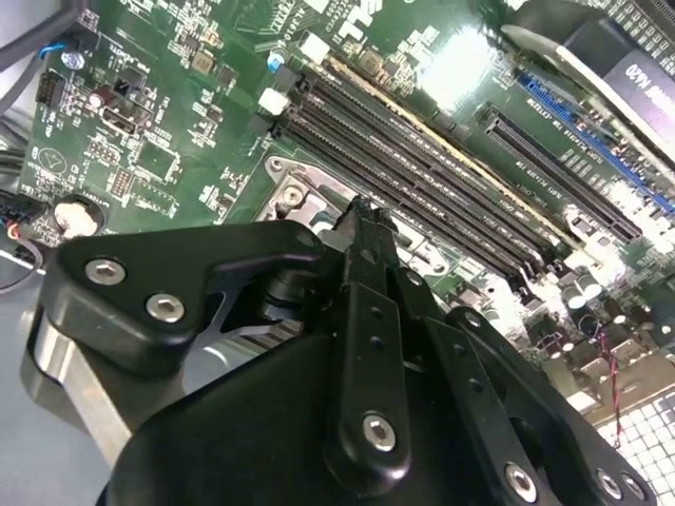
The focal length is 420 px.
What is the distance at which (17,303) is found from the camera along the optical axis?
200mm

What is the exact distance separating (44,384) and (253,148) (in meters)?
0.12

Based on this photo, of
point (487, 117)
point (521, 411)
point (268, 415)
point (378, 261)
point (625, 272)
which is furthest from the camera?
point (625, 272)

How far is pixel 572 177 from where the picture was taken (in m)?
0.17

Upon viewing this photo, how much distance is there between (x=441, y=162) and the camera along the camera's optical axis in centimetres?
17.5

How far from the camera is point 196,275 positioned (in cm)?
8.1

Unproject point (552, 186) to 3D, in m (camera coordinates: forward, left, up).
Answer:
(0.173, -0.090, 0.027)

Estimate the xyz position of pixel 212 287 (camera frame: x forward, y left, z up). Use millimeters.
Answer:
(86, 25, -7)

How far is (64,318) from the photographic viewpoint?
0.222 ft

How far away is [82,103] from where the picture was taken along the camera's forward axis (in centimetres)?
17.2

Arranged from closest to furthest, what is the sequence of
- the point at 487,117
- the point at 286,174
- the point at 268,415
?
1. the point at 268,415
2. the point at 487,117
3. the point at 286,174

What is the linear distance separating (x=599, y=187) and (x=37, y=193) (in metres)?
0.26

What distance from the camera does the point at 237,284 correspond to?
9.4 centimetres

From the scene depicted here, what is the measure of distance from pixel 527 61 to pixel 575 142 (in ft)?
0.18

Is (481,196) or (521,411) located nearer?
(521,411)

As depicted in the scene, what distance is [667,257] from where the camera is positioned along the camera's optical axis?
19.9cm

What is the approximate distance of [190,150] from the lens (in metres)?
0.18

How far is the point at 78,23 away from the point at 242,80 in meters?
0.06

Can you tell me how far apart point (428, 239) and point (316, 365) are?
0.13 m

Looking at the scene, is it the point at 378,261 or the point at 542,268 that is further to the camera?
the point at 542,268

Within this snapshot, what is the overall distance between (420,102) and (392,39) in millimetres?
26

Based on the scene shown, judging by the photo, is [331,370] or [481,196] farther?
[481,196]

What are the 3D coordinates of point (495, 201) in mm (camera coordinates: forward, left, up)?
(185, -71, 22)
